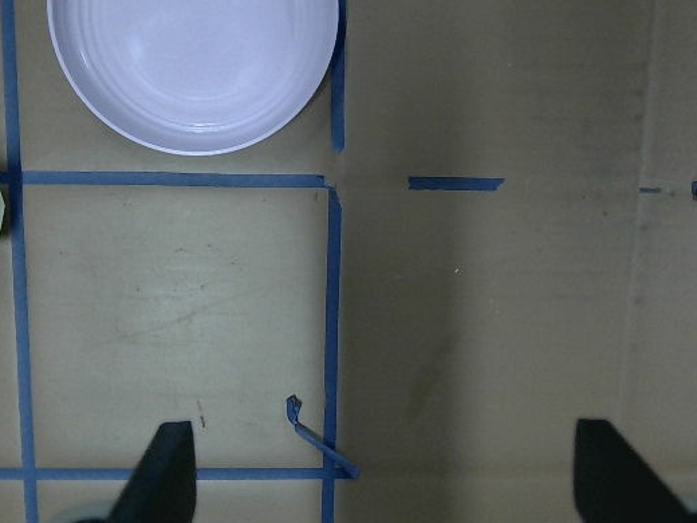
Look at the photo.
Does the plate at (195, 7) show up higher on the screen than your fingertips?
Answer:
yes
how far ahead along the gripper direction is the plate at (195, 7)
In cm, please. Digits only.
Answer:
30.8
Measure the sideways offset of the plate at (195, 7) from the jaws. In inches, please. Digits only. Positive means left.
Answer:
+4.6
